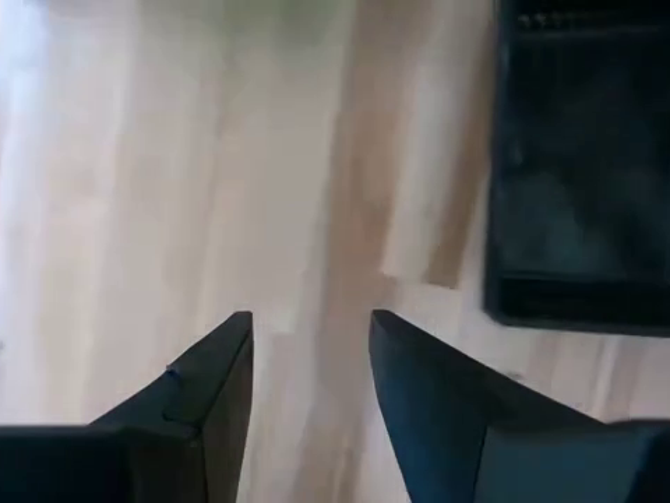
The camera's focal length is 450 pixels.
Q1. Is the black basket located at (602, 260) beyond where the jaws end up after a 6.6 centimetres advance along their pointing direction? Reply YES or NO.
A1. YES

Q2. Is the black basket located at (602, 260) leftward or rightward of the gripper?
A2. right

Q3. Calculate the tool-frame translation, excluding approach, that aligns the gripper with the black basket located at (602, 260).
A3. right by 16.6 centimetres / down by 3.0 centimetres

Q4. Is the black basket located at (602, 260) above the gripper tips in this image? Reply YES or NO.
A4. YES

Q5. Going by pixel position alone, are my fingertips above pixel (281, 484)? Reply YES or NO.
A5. YES

